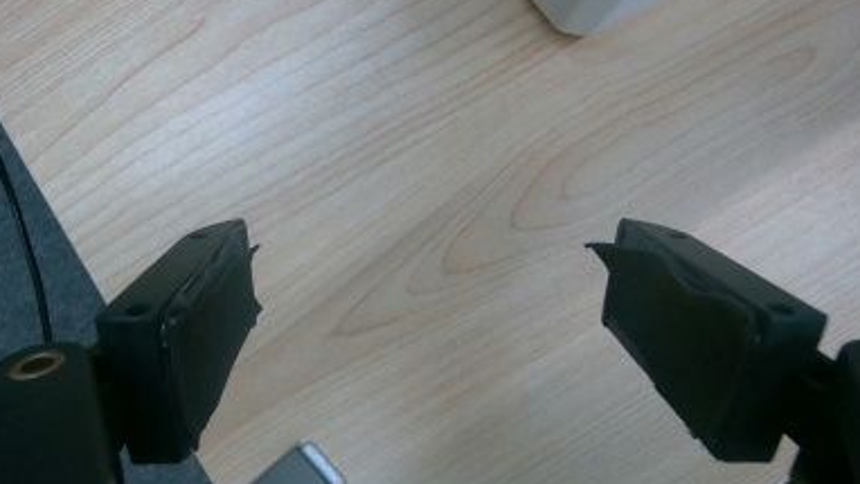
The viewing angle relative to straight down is 4 degrees.
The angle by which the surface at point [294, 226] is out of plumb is 90 degrees.
